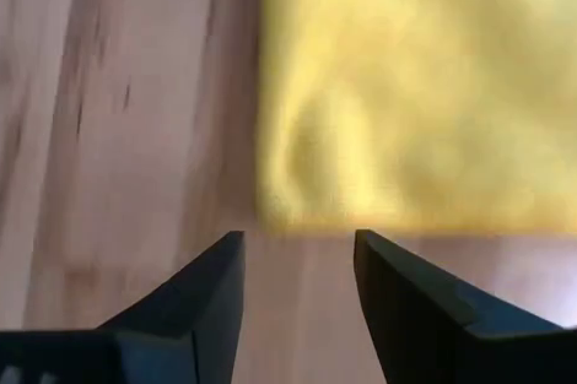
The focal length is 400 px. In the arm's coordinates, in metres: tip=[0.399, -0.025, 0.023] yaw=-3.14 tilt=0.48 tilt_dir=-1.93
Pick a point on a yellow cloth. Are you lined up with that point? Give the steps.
Yellow cloth: at (457, 87)
Going straight down, the gripper lands at: (280, 239)
Gap right in the picture ≈ 0.069 m
Gap up in the picture ≈ 0.058 m
Picture right, in the arm's axes = (cos(yaw), sin(yaw)) = (cos(-3.14), sin(-3.14)) = (-1.000, -0.002)
Picture up, in the arm's axes = (-sin(yaw), cos(yaw)) = (0.002, -1.000)
Move = gap right × picture right + gap up × picture up = 0.069 × (-1.000, -0.002) + 0.058 × (0.002, -1.000) = (-0.069, -0.058) m
Goal = tip + move = (0.399, -0.025) + (-0.069, -0.058) = (0.330, -0.083) m
Length of the move = √((-0.069)² + (-0.058)²) = 0.090 m
Lined up (within 0.02 m)? 0.090 ≥ 0.02, so no
